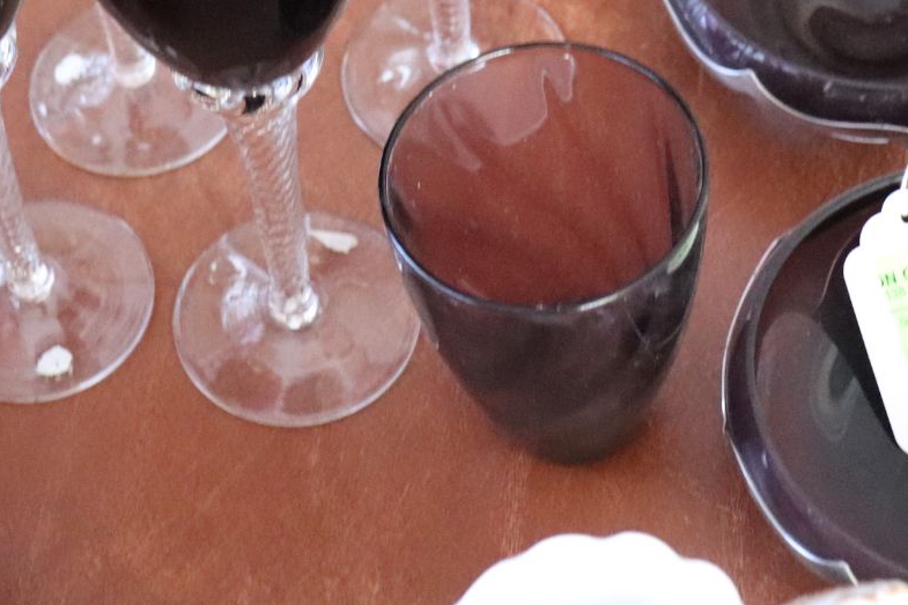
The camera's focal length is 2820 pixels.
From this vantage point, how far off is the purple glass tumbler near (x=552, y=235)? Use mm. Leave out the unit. 738
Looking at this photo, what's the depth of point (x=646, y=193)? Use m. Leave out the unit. 0.721
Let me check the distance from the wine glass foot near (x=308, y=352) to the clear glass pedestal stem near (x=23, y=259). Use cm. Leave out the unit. 8.5
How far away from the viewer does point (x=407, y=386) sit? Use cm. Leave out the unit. 75.5
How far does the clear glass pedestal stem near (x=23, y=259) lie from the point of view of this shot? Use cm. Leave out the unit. 78.7
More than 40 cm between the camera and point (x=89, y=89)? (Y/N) Y
